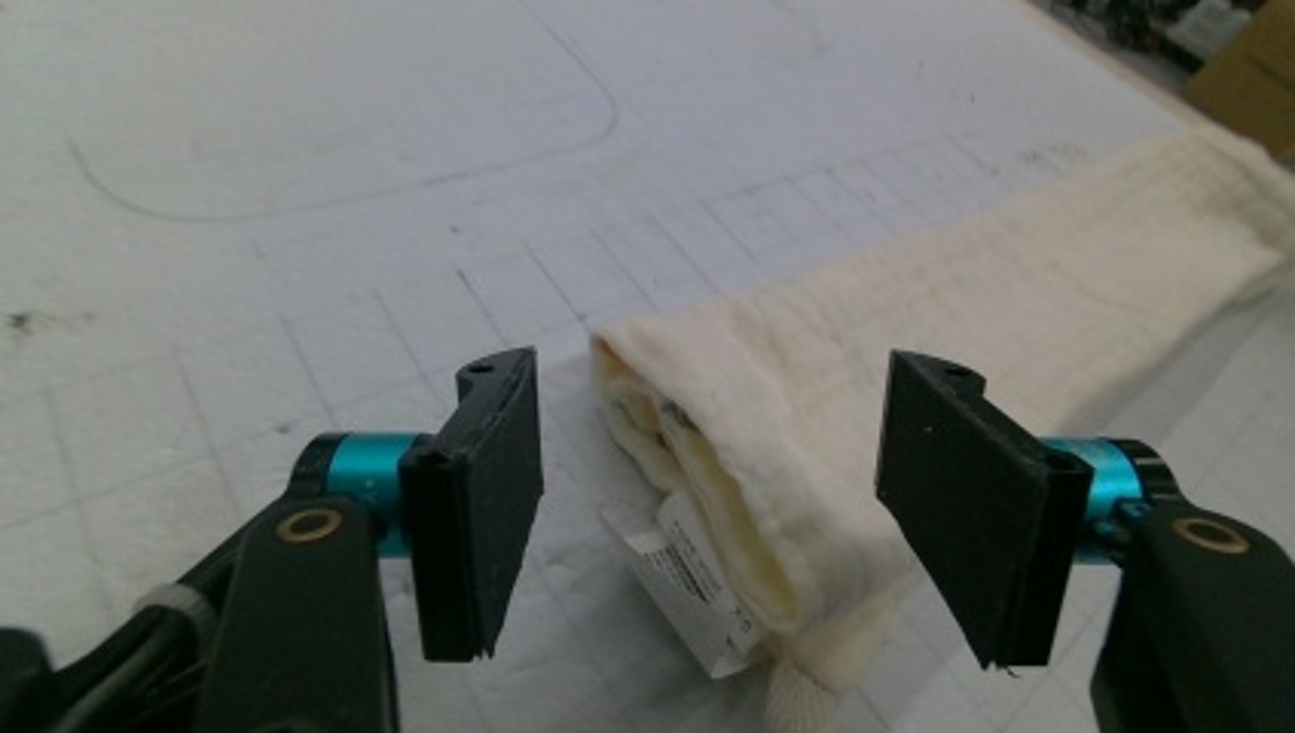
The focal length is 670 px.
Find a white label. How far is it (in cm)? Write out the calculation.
Position in the image: (688, 587)
Edge pixels: (656, 529), (740, 671)
Apparent size = √((740 − 656)² + (671 − 529)²) = 165 px
Physical size ≈ 2.8 cm
Depth = focal length × physical size / apparent size = 670 × 2.8 / 165 = 11.4 cm
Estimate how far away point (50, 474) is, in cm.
10.9
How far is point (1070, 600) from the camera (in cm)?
14.7
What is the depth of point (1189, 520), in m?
0.07
